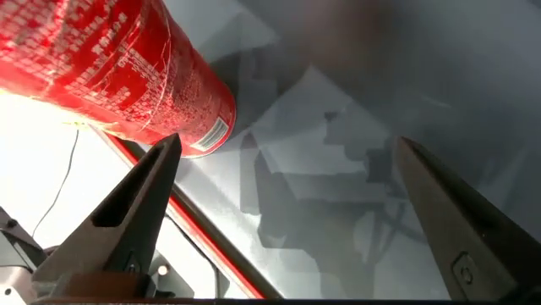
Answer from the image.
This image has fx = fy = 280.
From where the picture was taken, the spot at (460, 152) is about 21 cm away.
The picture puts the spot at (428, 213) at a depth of 10 cm.
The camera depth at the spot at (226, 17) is 23 cm.
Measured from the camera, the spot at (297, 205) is 20 cm away.
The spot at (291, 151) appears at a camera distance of 21 cm.
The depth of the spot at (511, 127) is 21 cm.
